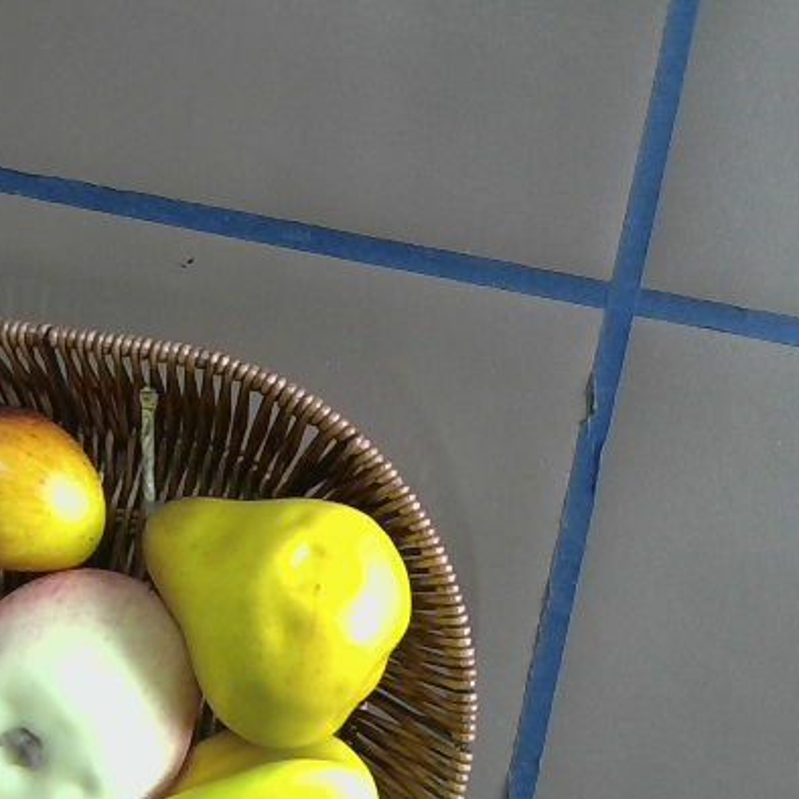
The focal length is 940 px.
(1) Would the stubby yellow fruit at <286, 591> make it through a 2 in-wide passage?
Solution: nope
